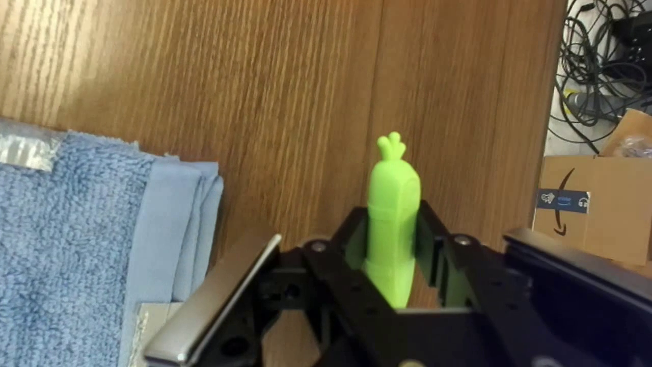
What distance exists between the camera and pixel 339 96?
0.691 ft

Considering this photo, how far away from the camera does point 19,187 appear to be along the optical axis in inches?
5.55

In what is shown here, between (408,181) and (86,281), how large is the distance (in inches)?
5.41

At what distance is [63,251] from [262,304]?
103mm

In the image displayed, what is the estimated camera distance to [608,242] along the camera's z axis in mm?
1082

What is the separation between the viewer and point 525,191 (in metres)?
0.275

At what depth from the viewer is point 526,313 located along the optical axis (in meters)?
0.085

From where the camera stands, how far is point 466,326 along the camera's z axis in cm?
9.0

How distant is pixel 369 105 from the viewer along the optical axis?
21.9cm

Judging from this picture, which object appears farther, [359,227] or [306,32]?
[306,32]

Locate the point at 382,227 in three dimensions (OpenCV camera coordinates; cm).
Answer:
(2.3, 1.8, 15.8)

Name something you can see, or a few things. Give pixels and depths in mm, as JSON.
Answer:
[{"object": "spoon", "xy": [393, 188], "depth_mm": 155}]

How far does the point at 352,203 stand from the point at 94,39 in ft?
0.487

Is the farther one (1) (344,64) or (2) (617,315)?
(1) (344,64)

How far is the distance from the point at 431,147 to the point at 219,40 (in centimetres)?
14.0

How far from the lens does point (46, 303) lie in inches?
5.86

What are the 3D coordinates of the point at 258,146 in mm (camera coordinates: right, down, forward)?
(-36, -20, 195)

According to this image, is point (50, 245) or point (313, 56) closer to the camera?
point (50, 245)
